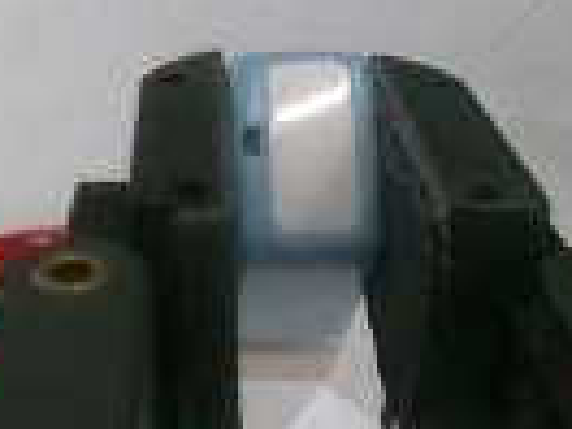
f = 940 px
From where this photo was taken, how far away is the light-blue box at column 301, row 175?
10.3 centimetres.
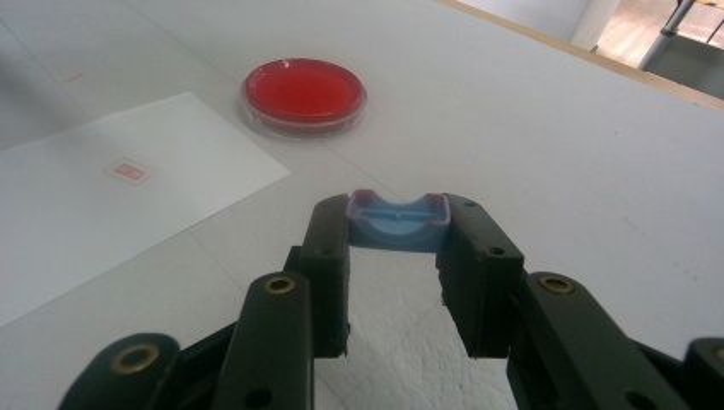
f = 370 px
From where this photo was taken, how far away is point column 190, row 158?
19.9 centimetres.
